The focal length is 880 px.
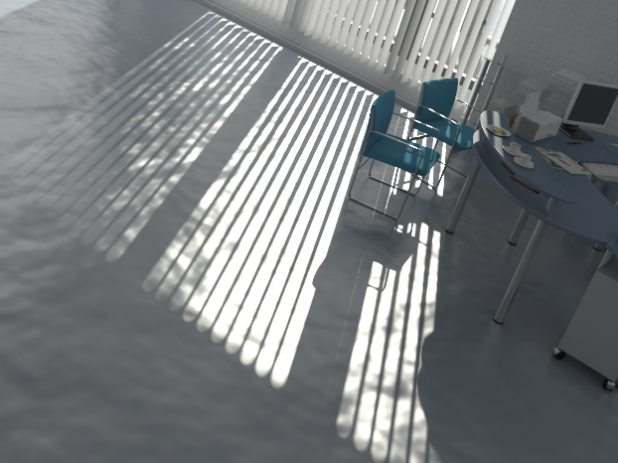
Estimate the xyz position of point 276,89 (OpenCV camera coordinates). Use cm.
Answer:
(-29, -126, 779)

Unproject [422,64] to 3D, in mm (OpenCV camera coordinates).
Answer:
(1079, -1591, 8352)

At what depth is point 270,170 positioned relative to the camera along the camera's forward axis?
6.30 metres

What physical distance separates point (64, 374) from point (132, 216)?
1512 mm

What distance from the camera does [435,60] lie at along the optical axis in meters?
8.29

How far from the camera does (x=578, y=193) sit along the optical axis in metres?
5.42

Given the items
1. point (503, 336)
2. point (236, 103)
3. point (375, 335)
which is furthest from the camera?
point (236, 103)

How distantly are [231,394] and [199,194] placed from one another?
1.91 metres

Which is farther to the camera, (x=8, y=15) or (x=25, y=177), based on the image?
(x=8, y=15)

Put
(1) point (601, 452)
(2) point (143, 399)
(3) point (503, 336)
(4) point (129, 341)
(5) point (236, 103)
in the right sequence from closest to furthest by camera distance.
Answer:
(2) point (143, 399), (4) point (129, 341), (1) point (601, 452), (3) point (503, 336), (5) point (236, 103)

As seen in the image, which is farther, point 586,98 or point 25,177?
point 586,98

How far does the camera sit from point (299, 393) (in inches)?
167

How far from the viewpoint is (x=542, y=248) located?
6.44 metres

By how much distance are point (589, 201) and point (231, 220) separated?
2.18 meters

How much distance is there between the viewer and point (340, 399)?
4281mm

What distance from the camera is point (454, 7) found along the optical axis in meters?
8.05

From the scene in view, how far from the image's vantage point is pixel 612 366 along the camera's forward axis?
498 cm

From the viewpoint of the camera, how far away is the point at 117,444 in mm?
3614

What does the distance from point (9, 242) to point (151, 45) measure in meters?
3.73

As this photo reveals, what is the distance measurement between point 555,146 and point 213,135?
8.05 ft

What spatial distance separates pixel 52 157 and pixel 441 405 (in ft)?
9.43

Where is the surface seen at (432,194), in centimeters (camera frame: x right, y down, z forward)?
(94, -29, 674)

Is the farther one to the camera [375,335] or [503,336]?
[503,336]
